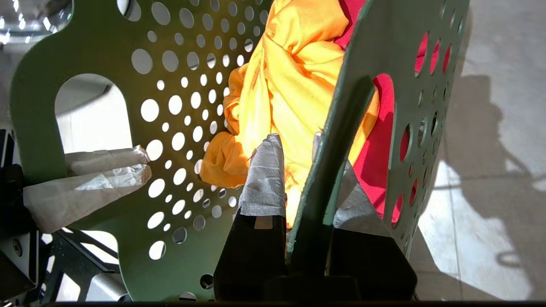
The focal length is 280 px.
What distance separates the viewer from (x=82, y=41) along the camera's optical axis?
0.552 feet

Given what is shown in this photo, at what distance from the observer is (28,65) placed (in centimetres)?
15.6

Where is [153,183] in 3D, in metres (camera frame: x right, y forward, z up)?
(-0.100, 0.226, -0.026)

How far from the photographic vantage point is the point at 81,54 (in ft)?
0.55

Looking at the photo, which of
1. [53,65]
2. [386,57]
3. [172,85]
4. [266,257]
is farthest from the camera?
[172,85]

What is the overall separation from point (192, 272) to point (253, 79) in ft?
0.62

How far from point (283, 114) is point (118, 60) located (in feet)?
0.45

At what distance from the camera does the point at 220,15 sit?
245 millimetres

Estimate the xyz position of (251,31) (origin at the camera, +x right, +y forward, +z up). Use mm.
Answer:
(-23, 279, 123)

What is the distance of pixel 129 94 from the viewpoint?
195mm

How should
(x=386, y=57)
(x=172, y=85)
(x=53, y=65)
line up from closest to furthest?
1. (x=386, y=57)
2. (x=53, y=65)
3. (x=172, y=85)

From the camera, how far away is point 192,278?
25.2 cm

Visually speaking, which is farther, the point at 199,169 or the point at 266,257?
the point at 199,169

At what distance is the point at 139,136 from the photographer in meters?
0.21

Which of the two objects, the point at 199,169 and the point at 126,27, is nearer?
the point at 126,27

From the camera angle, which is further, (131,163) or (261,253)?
(131,163)

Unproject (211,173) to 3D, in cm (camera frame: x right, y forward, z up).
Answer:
(-5.9, 26.1, -1.9)

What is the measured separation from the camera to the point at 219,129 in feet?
0.90

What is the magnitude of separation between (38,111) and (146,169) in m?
0.07

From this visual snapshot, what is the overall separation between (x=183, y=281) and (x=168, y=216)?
60mm

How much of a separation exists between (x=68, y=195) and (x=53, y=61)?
0.08 m

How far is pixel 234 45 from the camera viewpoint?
266 mm

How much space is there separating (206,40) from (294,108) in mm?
98
